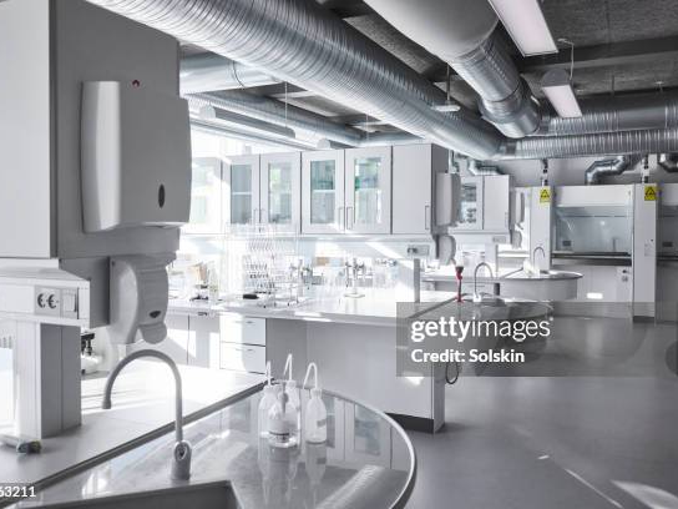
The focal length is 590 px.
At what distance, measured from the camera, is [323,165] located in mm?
4787

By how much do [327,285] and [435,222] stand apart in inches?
50.6

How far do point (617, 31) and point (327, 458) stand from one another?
504cm

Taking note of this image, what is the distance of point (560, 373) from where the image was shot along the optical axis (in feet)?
20.5

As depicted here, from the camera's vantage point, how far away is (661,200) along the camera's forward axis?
31.6 ft

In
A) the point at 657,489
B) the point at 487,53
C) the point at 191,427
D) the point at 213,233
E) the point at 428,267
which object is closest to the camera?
the point at 191,427

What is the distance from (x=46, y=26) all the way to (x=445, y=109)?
14.1 ft

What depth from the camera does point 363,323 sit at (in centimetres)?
417

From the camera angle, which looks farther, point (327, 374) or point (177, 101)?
point (327, 374)

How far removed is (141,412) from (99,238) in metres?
0.76

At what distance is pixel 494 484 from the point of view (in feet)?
11.4

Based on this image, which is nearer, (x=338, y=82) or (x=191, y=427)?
(x=191, y=427)

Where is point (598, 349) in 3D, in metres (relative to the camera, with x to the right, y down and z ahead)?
(3.30, 1.21, 7.49)

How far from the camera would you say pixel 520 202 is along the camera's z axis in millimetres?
8340

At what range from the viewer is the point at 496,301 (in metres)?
5.09

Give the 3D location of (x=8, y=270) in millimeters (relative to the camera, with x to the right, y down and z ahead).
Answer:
(-1018, 48, 1781)

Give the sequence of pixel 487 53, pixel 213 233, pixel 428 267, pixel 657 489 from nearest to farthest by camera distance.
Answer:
pixel 657 489, pixel 487 53, pixel 213 233, pixel 428 267

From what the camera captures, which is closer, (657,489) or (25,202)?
(25,202)

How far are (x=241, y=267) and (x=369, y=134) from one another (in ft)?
17.2

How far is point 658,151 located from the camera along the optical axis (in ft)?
26.7

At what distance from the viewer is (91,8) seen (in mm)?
1717

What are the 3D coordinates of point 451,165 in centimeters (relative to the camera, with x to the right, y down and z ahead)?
(202, -160, 1052)

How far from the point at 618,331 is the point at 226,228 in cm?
639
